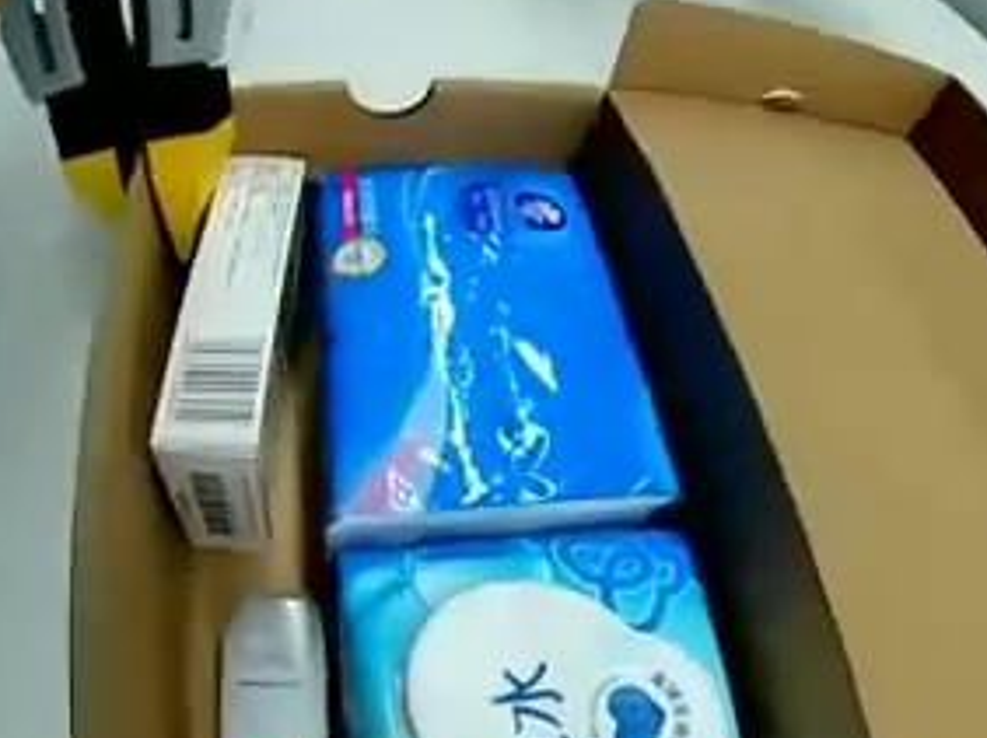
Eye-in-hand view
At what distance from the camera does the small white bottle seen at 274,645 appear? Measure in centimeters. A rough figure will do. roughly 19cm
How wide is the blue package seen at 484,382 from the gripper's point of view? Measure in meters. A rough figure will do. roughly 0.09m
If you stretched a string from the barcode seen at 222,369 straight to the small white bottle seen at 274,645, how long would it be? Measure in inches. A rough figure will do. roughly 3in
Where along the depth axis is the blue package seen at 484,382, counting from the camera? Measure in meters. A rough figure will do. roughly 0.21m
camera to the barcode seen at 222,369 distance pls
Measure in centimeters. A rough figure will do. roughly 19cm
